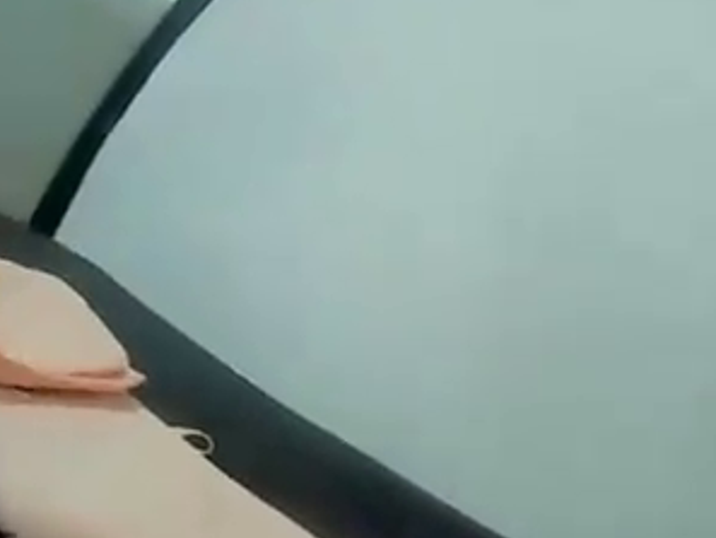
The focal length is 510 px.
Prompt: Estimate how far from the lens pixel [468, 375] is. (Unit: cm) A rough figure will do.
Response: 61 centimeters

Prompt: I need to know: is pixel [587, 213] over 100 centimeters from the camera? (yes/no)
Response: no

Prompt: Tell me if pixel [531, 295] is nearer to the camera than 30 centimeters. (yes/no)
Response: no

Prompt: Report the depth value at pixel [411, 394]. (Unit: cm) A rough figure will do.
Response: 62 centimeters

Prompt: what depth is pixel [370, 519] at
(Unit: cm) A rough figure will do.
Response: 35 centimeters

